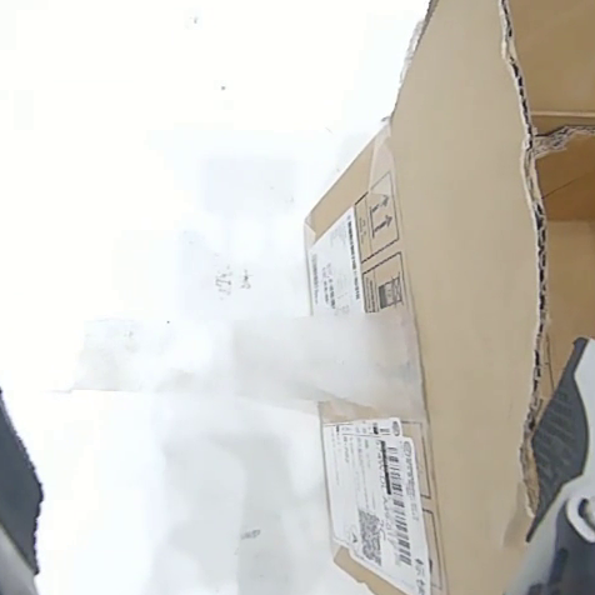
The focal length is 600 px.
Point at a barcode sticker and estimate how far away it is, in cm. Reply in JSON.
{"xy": [374, 486], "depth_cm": 29.8}
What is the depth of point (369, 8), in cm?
45.6
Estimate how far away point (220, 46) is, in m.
0.42
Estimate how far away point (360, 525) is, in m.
0.33
